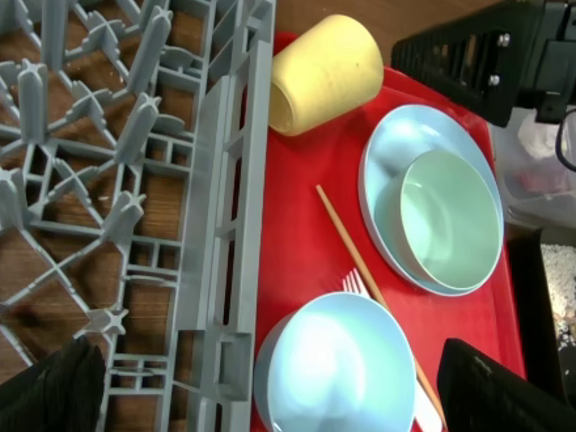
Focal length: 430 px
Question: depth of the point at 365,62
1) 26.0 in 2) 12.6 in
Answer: 2

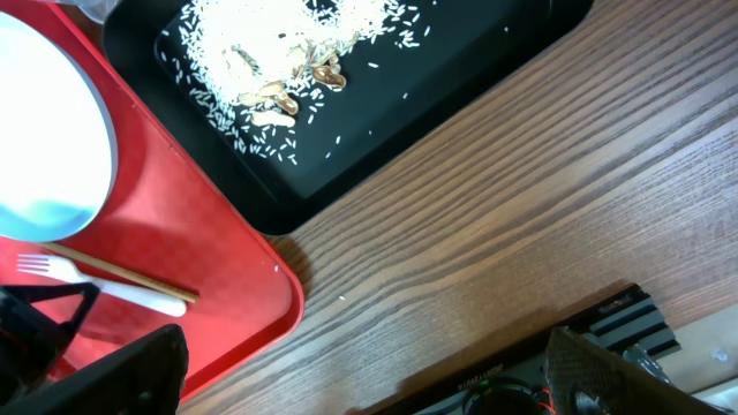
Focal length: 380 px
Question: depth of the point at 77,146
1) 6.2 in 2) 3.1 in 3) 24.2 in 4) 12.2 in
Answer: 4

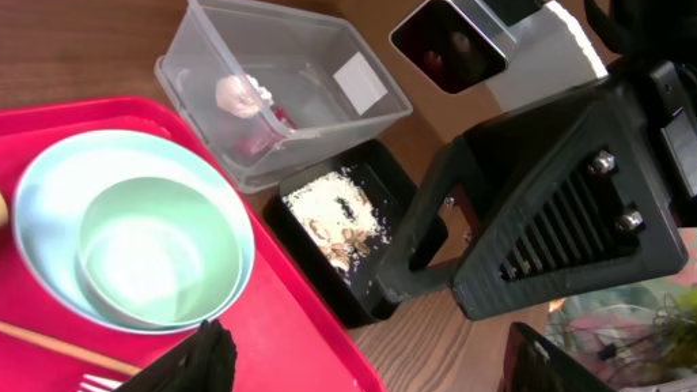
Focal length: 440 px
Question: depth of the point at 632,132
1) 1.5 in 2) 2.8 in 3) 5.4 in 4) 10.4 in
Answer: 3

